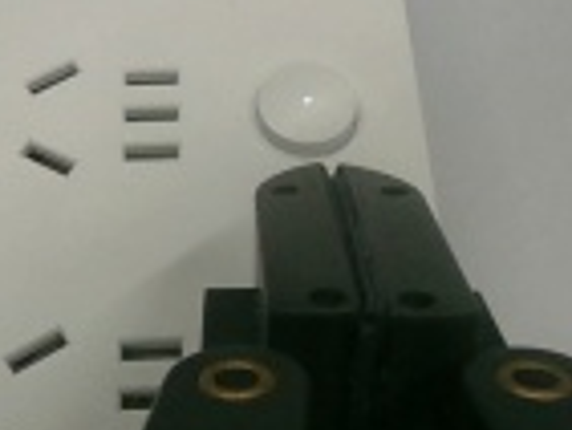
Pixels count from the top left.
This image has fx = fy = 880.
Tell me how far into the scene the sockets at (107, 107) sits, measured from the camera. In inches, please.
5.0 inches
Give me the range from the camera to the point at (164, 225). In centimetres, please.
11.7 centimetres
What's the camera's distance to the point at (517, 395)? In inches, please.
2.9 inches
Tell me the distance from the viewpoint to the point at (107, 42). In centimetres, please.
13.3 centimetres
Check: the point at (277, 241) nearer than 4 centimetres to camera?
Nope
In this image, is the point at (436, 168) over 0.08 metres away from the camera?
Yep
